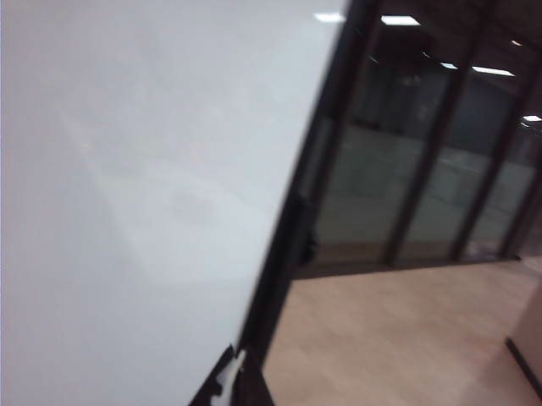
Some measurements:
Q: Range to the surface at (43, 243)? No need to be exact.
A: 27 cm
Q: Is the surface at (292, 80) less than 80 cm from the camera?
A: yes
Q: Could you work out the distance between the surface at (221, 304) and the surface at (43, 243)? No need to be exact.
A: 16 cm
Q: What depth would a depth sensor at the camera report for the surface at (80, 364)? No need to be exact.
A: 32 cm
